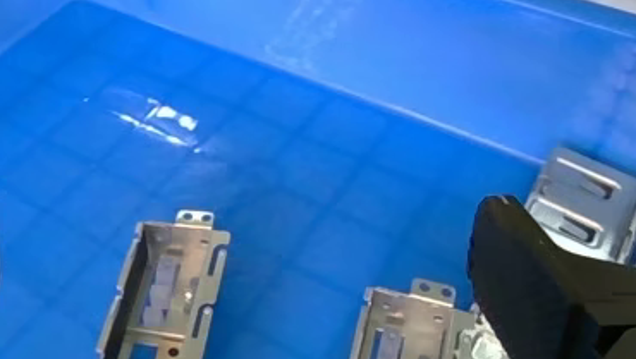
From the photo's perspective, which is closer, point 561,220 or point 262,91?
point 561,220

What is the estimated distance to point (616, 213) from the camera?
29.7cm

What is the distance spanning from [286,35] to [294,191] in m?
0.086

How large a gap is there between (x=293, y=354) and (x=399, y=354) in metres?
0.038

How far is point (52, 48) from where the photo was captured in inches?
15.19

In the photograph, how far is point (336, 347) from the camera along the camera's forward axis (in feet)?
0.880

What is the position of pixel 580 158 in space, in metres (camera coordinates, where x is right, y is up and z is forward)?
(0.100, 0.008, 0.315)

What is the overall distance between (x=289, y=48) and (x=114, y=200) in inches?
4.53

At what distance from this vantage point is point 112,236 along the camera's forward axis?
300mm

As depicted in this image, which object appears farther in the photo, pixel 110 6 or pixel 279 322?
pixel 110 6

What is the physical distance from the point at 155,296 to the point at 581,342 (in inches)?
6.76

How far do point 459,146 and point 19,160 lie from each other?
197 millimetres

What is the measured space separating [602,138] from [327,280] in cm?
12.2

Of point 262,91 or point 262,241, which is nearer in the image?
point 262,241

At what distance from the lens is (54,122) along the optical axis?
0.346 m

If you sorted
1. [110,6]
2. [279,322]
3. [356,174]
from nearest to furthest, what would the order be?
[279,322], [356,174], [110,6]

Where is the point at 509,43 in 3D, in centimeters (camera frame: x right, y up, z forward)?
(7.3, 5.3, 31.0)

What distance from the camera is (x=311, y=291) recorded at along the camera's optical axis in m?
0.285

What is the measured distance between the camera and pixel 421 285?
259 mm

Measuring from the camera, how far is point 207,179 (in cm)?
32.3

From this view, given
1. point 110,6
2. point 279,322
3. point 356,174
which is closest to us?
point 279,322

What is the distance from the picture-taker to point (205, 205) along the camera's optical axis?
1.024ft

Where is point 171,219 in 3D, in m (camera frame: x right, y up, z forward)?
(-0.062, -0.017, 0.307)
